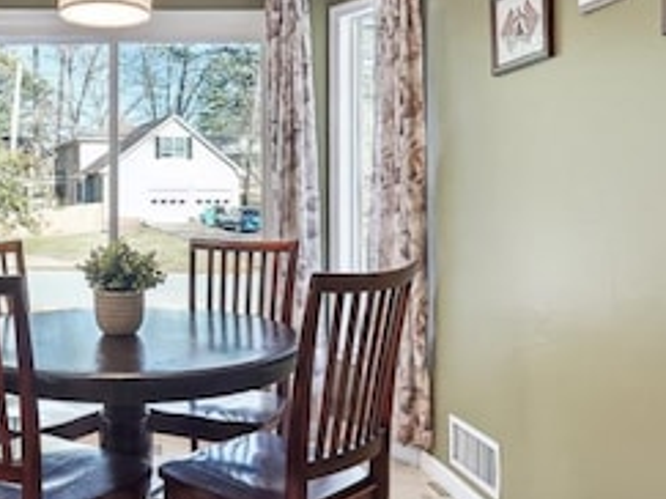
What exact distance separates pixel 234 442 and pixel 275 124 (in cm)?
207

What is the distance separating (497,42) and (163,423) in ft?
5.85

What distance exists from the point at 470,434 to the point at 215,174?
1.85 meters

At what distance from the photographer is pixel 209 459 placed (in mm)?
2109

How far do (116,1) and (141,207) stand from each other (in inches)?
82.9

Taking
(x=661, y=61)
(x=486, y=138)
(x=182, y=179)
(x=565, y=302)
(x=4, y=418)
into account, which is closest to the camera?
(x=4, y=418)

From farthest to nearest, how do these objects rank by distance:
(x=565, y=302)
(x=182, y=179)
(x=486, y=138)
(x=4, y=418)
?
(x=182, y=179), (x=486, y=138), (x=565, y=302), (x=4, y=418)

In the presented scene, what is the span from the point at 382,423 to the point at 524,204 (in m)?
1.05

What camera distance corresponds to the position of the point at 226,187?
4244 millimetres

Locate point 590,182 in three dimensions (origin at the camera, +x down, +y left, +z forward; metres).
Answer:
(-0.20, -0.70, 2.46)

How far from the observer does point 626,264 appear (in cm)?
231

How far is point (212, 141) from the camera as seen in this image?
4211mm

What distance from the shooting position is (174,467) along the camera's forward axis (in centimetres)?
205

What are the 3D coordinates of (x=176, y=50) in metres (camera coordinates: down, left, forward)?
(-1.09, 0.86, 4.12)

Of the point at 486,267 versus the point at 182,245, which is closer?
the point at 486,267

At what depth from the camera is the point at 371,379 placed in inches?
80.8

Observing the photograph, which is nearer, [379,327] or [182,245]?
[379,327]

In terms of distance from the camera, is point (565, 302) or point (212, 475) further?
point (565, 302)

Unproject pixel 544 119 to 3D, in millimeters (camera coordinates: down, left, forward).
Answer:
(-429, -639, 2709)

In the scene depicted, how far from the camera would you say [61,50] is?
3.96 m

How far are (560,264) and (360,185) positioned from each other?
167 cm

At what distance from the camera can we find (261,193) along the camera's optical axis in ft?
13.5

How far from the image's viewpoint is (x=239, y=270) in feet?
10.0
